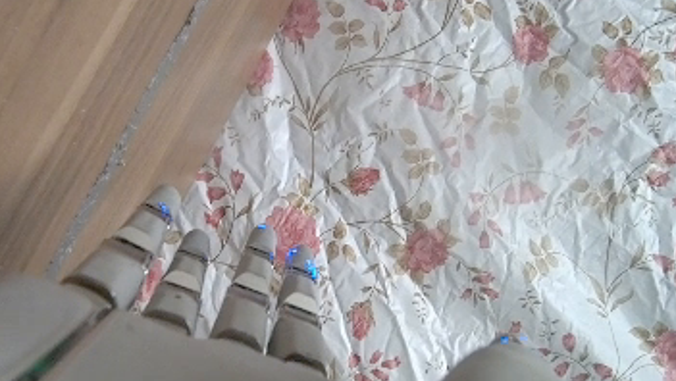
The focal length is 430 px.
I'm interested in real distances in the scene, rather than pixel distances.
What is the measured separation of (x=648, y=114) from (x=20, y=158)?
688 millimetres

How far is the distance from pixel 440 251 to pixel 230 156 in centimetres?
28.8

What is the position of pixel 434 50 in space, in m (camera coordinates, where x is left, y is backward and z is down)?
(-0.115, -0.588, -0.158)

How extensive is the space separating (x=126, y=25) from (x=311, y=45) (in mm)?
384

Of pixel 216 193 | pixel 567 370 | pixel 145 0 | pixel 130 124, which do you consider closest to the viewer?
pixel 145 0

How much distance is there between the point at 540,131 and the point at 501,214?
4.31 inches

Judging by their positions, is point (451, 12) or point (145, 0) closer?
point (145, 0)

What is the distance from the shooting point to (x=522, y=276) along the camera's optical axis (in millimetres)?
583

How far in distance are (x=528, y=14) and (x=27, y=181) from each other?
1.973 feet

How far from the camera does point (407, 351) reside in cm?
54.6

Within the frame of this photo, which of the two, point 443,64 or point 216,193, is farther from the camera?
point 443,64

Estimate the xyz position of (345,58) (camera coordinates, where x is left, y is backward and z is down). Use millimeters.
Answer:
(-5, -575, -151)

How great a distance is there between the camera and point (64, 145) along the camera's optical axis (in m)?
0.200

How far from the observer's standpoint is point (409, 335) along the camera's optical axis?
0.550 meters

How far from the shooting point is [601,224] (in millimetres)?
609

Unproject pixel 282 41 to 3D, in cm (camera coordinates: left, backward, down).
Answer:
(7.6, -57.4, -17.5)

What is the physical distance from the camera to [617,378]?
0.593m

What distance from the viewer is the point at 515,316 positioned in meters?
0.579

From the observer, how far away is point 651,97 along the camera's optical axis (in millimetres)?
621

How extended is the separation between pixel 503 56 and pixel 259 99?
31.3 centimetres

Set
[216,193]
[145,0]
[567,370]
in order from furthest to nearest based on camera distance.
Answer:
[567,370] > [216,193] > [145,0]

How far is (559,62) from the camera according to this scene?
61.2cm

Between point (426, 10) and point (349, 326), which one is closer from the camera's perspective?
point (349, 326)
